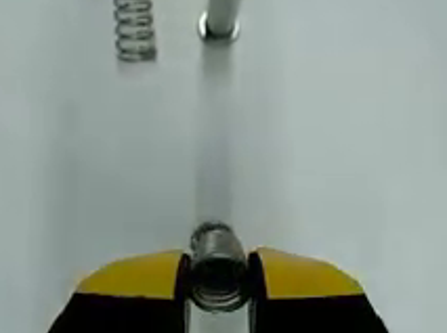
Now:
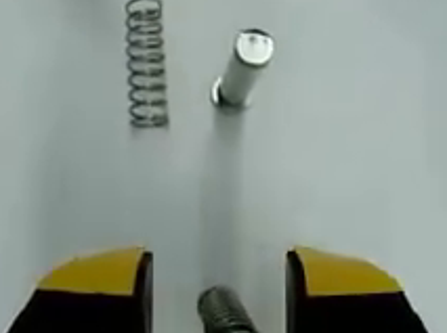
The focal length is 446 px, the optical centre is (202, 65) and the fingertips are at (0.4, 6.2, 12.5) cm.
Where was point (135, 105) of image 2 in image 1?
[121, 39]
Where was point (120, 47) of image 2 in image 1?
out of view
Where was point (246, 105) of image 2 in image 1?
[234, 37]
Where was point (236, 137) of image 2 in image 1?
[225, 71]
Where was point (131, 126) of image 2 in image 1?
[119, 62]
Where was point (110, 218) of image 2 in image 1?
[106, 170]
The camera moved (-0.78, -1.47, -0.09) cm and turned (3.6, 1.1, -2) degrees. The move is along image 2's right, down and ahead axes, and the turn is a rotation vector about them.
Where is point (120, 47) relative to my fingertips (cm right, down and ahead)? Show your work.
Match in image 1: out of view, so can't triangulate
Depth by eye: about 18.5 cm
Right of the camera = (x - centre x) * depth / focal length = (120 - 202) * 18.5 / 446 = -3.4 cm
Down from the camera = (y - centre y) * depth / focal length = (47 - 65) * 18.5 / 446 = -0.7 cm
Offset = (right, down, depth) - fingertips = (-3.4, -0.7, 18.5) - (0.4, 6.2, 12.5) = (-3.8, -6.9, 6.0) cm
If I closed now, would that point be between the fingertips? no
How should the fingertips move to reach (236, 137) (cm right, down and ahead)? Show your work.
Match in image 1: (225, 71)
Lens distortion: small
Corrected for the turn = (225, 71) rotated by (-3.6, -1.1, 2) degrees = (216, 100)
Disparity in y = 100 - 137 = -37 px
Pixels from centre = 100 - 65 = 35 px
Depth = (focal length * move down - pixels from centre * move ahead) / disparity = (446 * (-1.47) - 35 * (-0.09)) / (-37) = (-655.62 - (-3.15)) / (-37) = -652.47 / (-37) = 17.6 cm
Right of the camera = (x - centre x) * depth / focal length = (236 - 202) * 17.6 / 446 = 1.3 cm
Down from the camera = (y - centre y) * depth / focal length = (137 - 65) * 17.6 / 446 = 2.8 cm
Offset = (right, down, depth) - fingertips = (1.3, 2.8, 17.6) - (0.4, 6.2, 12.5) = (0.9, -3.4, 5.1) cm
If I closed now, would that point be between the fingertips? no
